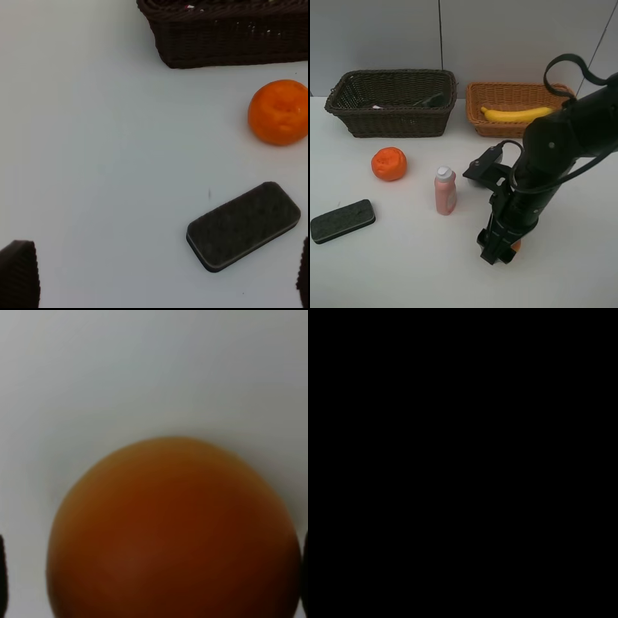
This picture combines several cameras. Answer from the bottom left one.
Query: What distance lies between the red-orange round fruit at (x=173, y=529) and the tips of the gripper? Measure in centimeters. Tell me briefly.
Result: 2.2 cm away.
